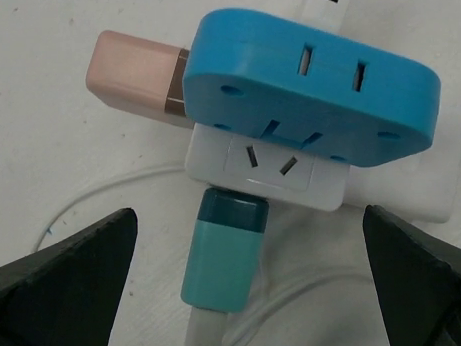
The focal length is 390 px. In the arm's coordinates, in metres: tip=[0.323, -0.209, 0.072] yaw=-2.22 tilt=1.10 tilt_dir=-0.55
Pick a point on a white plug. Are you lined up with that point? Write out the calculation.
White plug: pixel (224, 159)
Spot straight below the gripper: (251, 214)
Offset right in the picture ≈ -0.005 m
Offset up in the picture ≈ 0.017 m
Picture right, in the arm's axes = (cos(yaw), sin(yaw)) = (cos(-2.22), sin(-2.22)) = (-0.605, -0.797)
Picture up, in the arm's axes = (-sin(yaw), cos(yaw)) = (0.797, -0.605)
Move = offset right × picture right + offset up × picture up = -0.005 × (-0.605, -0.797) + 0.017 × (0.797, -0.605) = (0.017, -0.006) m
Goal = tip + move = (0.323, -0.209) + (0.017, -0.006) = (0.340, -0.215) m
Length of the move = √(0.017² + (-0.006)²) = 0.018 m
Lined up (within 0.02 m)? 0.018 < 0.02, so yes
